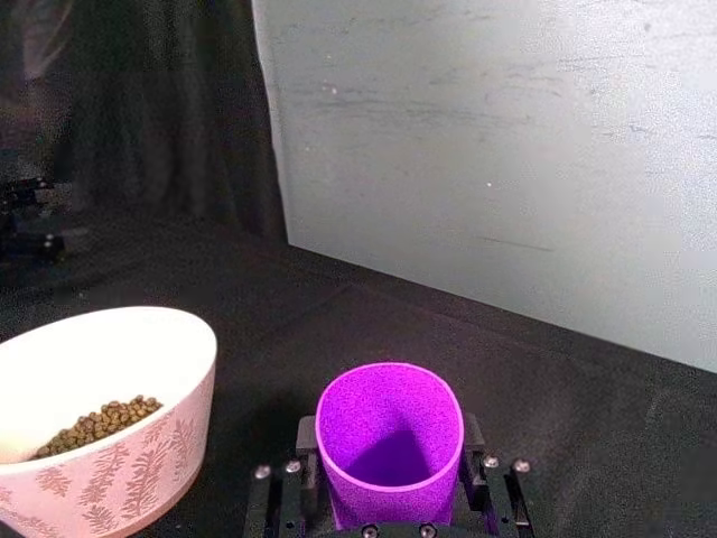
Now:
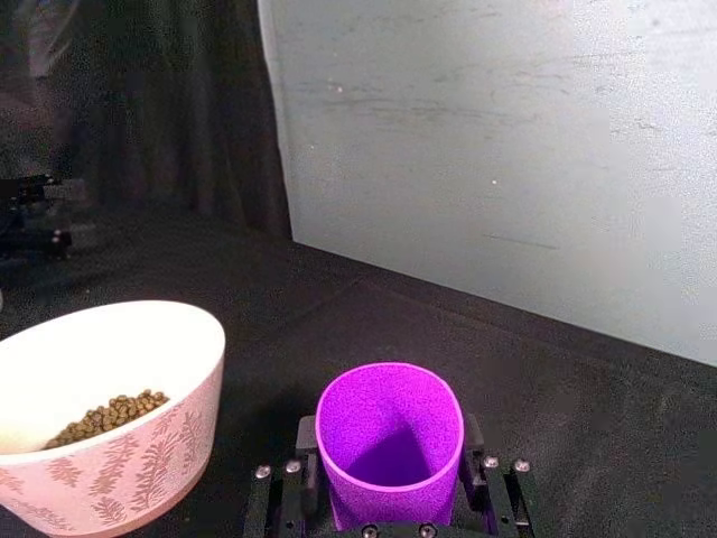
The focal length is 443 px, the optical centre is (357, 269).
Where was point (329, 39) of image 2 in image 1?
[324, 41]
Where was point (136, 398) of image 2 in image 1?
[128, 404]
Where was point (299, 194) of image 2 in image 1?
[294, 195]
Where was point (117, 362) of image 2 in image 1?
[109, 368]
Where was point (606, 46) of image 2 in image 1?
[598, 50]
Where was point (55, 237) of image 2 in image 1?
[47, 241]
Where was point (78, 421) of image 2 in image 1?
[70, 428]
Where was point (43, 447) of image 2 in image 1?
[33, 456]
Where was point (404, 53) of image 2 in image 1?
[399, 55]
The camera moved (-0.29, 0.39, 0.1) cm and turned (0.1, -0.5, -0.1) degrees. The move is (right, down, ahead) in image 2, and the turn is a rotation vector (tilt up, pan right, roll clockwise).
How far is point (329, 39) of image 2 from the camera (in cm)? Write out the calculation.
Match in image 1: (324, 41)
Lens distortion: small
With the camera's turn undone = (324, 41) rotated by (-0.1, 0.5, 0.1) degrees = (328, 42)
Parallax in y = 42 - 39 = 3 px, too small to triangulate
Estimated depth: about 79.1 cm
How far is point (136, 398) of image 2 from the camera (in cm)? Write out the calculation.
Match in image 1: (128, 404)
Lens distortion: small
With the camera's turn undone = (128, 404) rotated by (-0.1, 0.5, 0.1) degrees = (133, 404)
Parallax in y = 404 - 398 = 6 px, too small to triangulate
Estimated depth: about 28.5 cm
